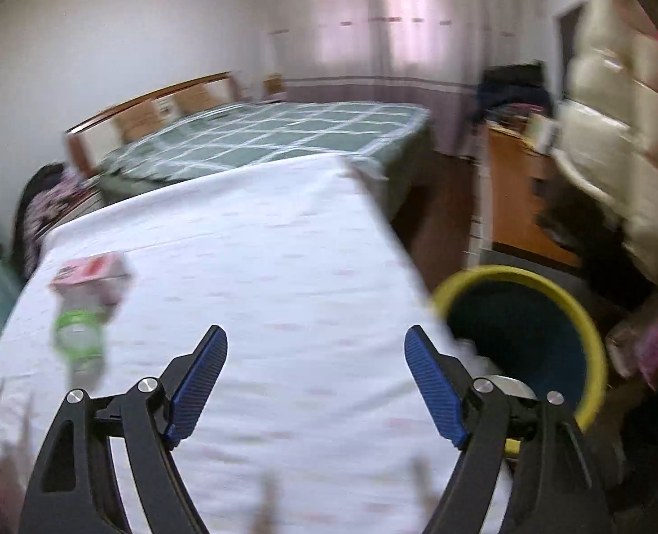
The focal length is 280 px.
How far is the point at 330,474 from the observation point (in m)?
0.13

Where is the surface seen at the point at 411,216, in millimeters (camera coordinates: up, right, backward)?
(342, 563, -1796)

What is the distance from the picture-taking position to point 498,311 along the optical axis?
324mm

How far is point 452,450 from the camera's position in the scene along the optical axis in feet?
0.44

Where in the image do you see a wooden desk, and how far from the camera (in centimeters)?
(515,199), 70.6 centimeters

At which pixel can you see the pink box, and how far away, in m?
(91, 275), 0.219 m

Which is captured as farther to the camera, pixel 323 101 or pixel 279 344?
pixel 323 101

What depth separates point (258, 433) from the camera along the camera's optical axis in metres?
0.15

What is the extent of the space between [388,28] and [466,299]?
3044 mm

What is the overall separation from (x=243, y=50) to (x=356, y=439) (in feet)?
12.22

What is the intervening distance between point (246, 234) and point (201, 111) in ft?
8.52

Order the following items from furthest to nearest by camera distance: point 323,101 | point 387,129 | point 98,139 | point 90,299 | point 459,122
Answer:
point 323,101, point 459,122, point 98,139, point 387,129, point 90,299

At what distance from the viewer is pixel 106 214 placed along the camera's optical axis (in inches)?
14.76

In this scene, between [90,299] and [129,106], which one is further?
[129,106]

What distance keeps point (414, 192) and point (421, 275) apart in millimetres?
920

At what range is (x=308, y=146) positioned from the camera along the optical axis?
1132 millimetres

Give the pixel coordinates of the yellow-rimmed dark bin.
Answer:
(587,325)

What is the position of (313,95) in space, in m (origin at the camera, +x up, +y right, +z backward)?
(2.060, -0.160, -2.853)

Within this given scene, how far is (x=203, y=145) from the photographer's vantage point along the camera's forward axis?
56.72 inches

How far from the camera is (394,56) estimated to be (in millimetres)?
2192
